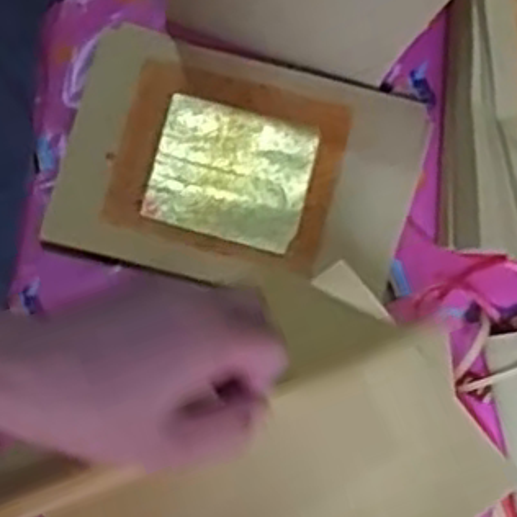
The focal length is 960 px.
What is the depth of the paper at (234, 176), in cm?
65.7
